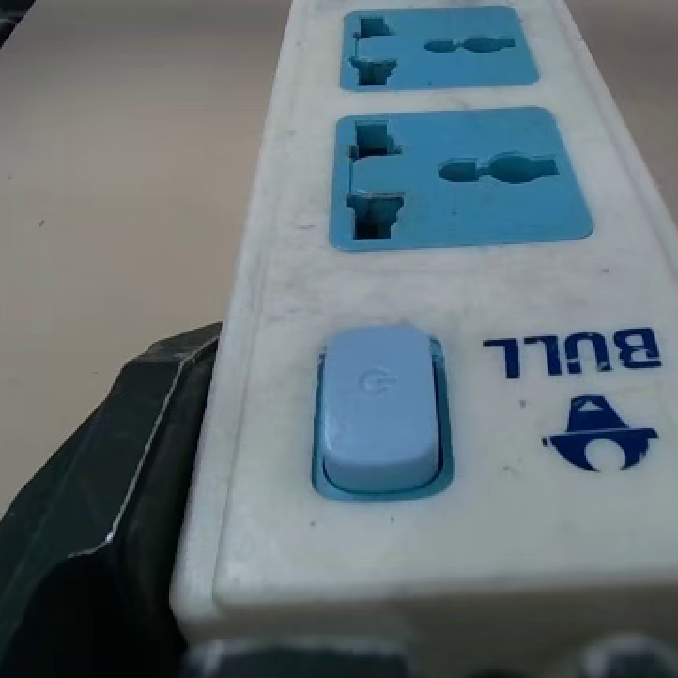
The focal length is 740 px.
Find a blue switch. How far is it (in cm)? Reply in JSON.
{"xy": [378, 399], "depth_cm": 6.6}
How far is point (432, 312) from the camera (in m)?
0.077
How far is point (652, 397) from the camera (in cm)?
6.8
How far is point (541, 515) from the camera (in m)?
0.062
